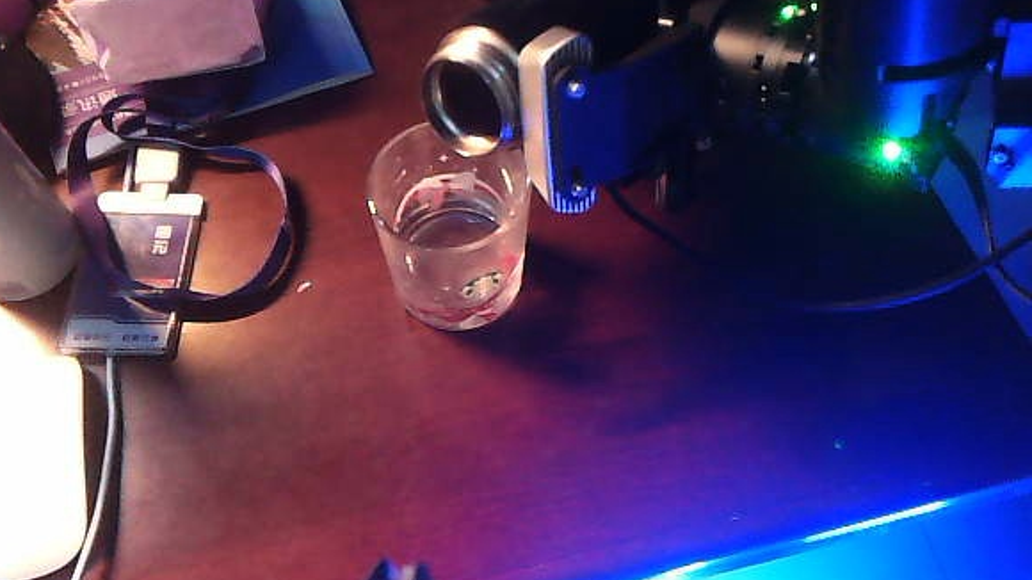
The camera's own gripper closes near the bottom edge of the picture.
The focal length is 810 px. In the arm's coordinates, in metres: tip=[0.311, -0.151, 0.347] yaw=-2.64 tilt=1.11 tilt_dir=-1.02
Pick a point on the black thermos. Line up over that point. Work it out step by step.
Black thermos: at (477, 91)
Going straight down, the gripper lands: below the picture
Gap right in the picture ≈ -0.005 m
Gap up in the picture ≈ 0.219 m
Picture right, in the arm's axes = (cos(yaw), sin(yaw)) = (cos(-2.64), sin(-2.64)) = (-0.877, -0.481)
Picture up, in the arm's axes = (-sin(yaw), cos(yaw)) = (0.481, -0.877)
Move = gap right * picture right + gap up * picture up = -0.005 * (-0.877, -0.481) + 0.219 * (0.481, -0.877) = (0.110, -0.190) m
New position = tip + move = (0.311, -0.151) + (0.110, -0.190) = (0.421, -0.341) m
Length of the move = sqrt(0.110^2 + (-0.190)^2) = 0.220 m
Lined up before the move (within 0.02 m)? 0.220 >= 0.02, so no
